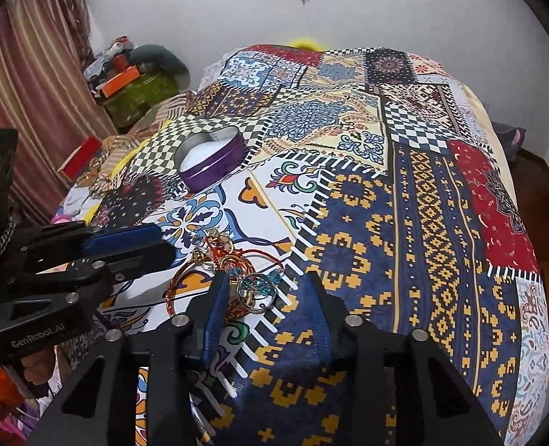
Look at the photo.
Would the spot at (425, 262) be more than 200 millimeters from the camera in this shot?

no

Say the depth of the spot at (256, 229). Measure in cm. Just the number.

16.5

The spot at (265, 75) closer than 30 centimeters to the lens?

no

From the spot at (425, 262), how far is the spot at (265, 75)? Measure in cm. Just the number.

55.6

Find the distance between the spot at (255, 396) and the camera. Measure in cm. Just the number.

7.4

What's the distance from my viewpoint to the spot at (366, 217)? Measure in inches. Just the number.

6.4

